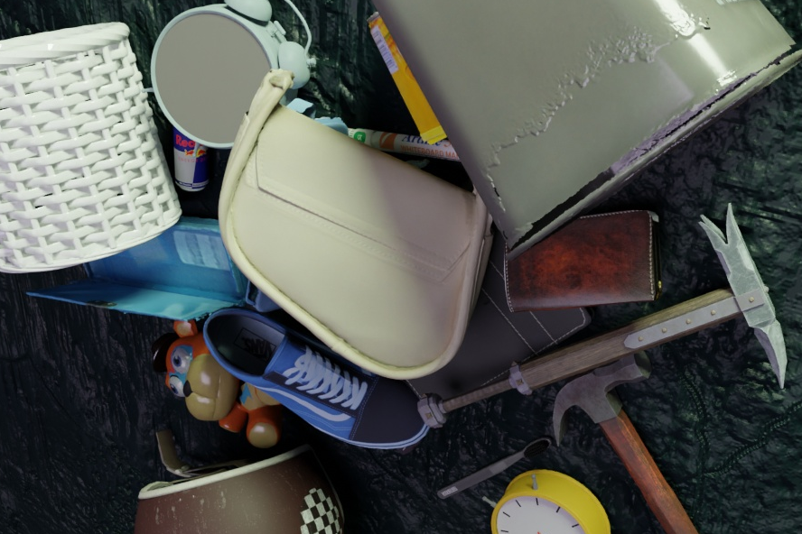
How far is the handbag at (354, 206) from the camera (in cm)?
68.5
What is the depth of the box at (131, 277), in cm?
86.8
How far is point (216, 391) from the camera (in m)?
0.853
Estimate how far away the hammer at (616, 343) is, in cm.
68.6
